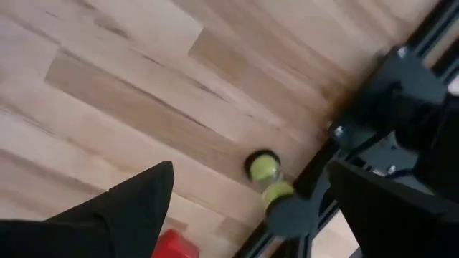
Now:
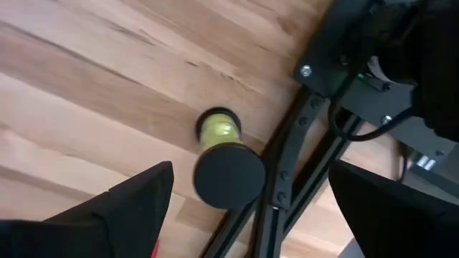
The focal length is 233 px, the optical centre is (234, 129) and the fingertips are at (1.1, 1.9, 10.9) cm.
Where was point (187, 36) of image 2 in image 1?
[251, 96]
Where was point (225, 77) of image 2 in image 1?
[274, 127]
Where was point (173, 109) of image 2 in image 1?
[229, 148]
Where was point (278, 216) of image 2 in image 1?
[308, 241]
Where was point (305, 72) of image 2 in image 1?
[338, 132]
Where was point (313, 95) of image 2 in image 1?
[340, 149]
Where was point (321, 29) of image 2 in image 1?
[353, 102]
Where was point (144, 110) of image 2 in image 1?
[206, 147]
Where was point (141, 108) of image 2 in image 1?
[205, 146]
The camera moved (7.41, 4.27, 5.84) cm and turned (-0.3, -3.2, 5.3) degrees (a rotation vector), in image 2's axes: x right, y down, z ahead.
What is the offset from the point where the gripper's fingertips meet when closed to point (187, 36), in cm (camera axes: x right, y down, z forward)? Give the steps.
In image 1: (251, 96)
Lens distortion: small
Without the rotation = (251, 96) rotated by (0.3, 3.2, -5.3) degrees = (261, 93)
Disparity in x = 261 - 187 = 74 px
Pixels from centre = 261 - 234 = 27 px
Depth = (focal length * move right - pixels from centre * move ahead) / disparity = (233 * 7.41 - 27 * 5.84) / 74 = (1726.53 - 157.68) / 74 = 1568.85 / 74 = 21.2 cm
Right of the camera = (x - centre x) * depth / focal length = (187 - 234) * 21.2 / 233 = -4.3 cm
Down from the camera = (y - centre y) * depth / focal length = (36 - 129) * 21.2 / 233 = -8.5 cm
From the fingertips = (right, down, depth) - fingertips = (-4.3, -8.5, 21.2) - (1.1, 1.9, 10.9) = (-5.4, -10.4, 10.3) cm
Would closing now pinch that exact spot? no
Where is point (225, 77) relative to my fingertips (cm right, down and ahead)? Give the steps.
In image 1: (274, 127)
Lens distortion: small
Without the rotation = (274, 127) rotated by (0.3, 3.2, -5.3) degrees = (287, 121)
Disparity in x = 287 - 225 = 62 px
Pixels from centre = 287 - 234 = 53 px
Depth = (focal length * move right - pixels from centre * move ahead) / disparity = (233 * 7.41 - 53 * 5.84) / 62 = (1726.53 - 309.52) / 62 = 1417.01 / 62 = 22.9 cm
Right of the camera = (x - centre x) * depth / focal length = (225 - 234) * 22.9 / 233 = -0.9 cm
Down from the camera = (y - centre y) * depth / focal length = (77 - 129) * 22.9 / 233 = -5.1 cm
From the fingertips = (right, down, depth) - fingertips = (-0.9, -5.1, 22.9) - (1.1, 1.9, 10.9) = (-2.0, -7.0, 12.0) cm
Would closing now pinch that exact spot? no
